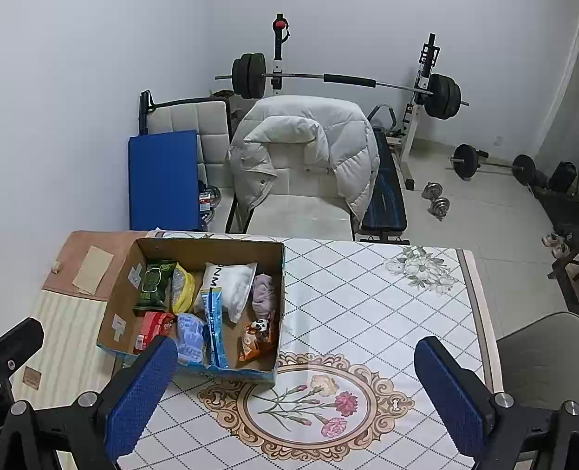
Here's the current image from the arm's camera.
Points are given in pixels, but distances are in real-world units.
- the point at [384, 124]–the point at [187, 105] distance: 158.1 cm
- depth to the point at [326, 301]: 57.8 cm
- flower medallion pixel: [310, 405]
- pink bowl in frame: no
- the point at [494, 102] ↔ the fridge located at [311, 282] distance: fridge not visible
